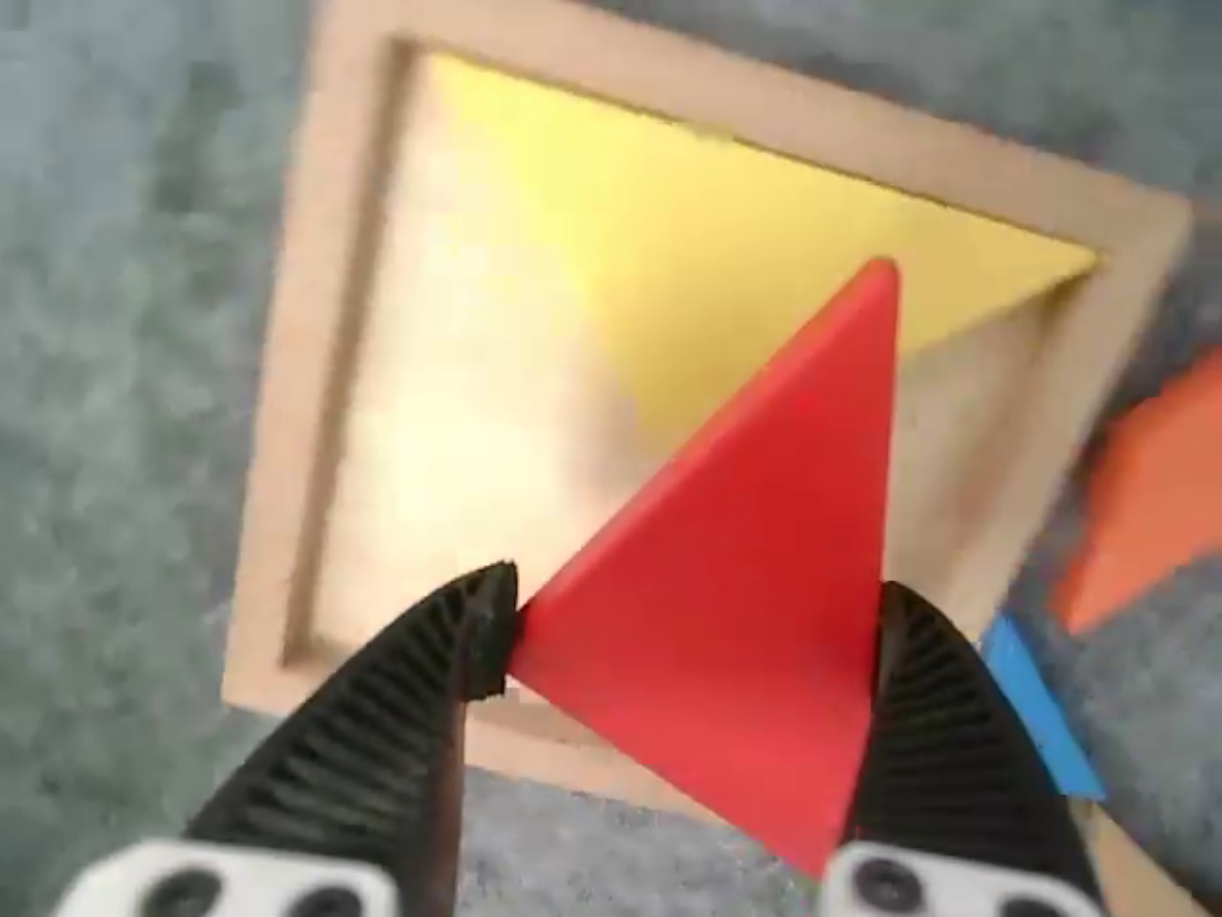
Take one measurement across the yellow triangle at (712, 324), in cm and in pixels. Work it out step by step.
True size ≈ 4.6 cm
Edges: (678, 441), (765, 152)
Size in the image = √((765 - 678)² + (441 - 152)²) = 302 px
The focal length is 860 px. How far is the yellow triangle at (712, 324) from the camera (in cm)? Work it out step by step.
Distance from the camera = focal length · true size / size in the image = 860 · 4.6 / 302 = 13.1 cm
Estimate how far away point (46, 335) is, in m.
0.147
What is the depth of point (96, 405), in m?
0.151
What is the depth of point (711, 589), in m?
0.114
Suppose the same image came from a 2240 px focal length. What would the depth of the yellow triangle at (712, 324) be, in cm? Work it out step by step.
Distance from the camera = focal length · true size / size in the image = 2240 · 4.6 / 302 = 34.1 cm
